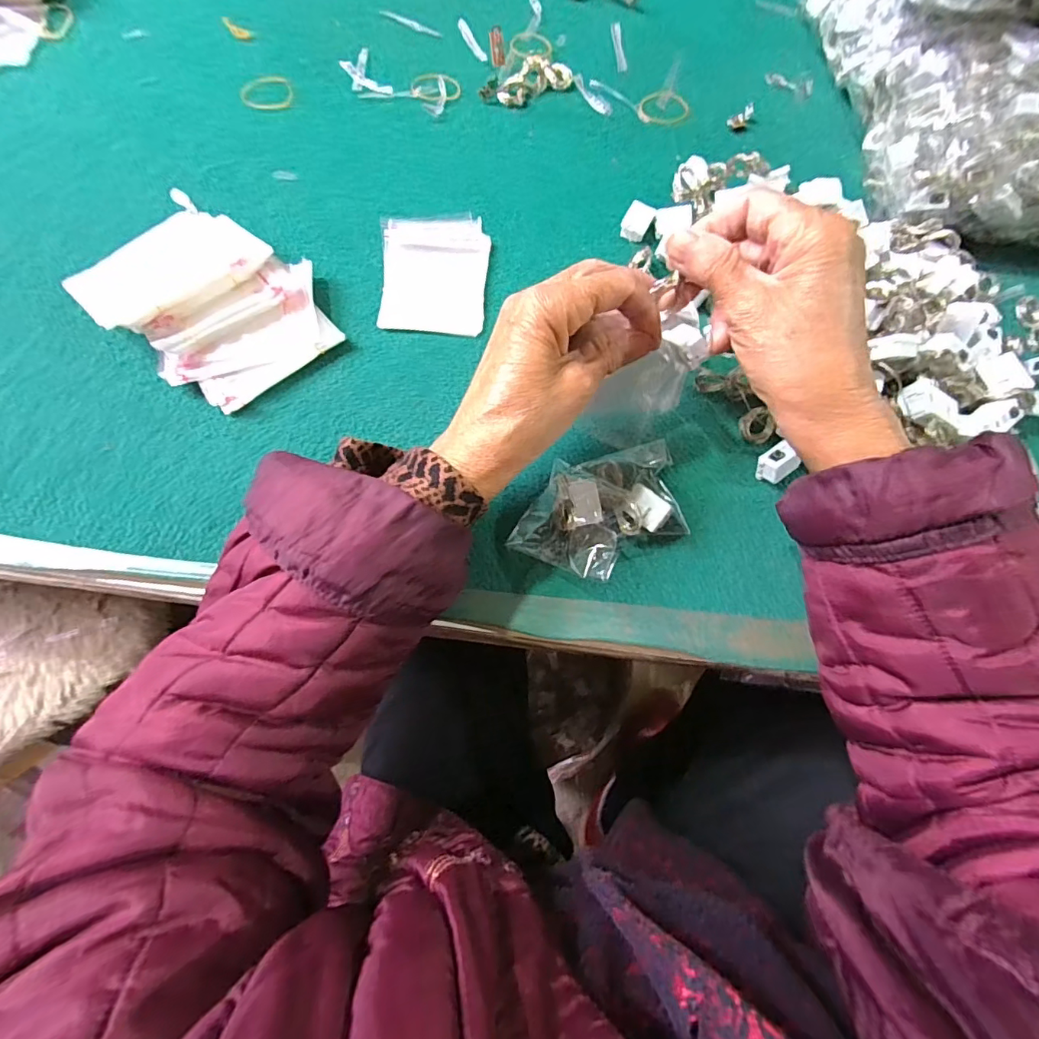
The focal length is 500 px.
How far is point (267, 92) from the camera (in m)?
0.438
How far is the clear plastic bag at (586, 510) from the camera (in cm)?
29.7
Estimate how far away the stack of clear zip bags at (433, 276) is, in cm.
37.4
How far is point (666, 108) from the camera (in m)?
0.444
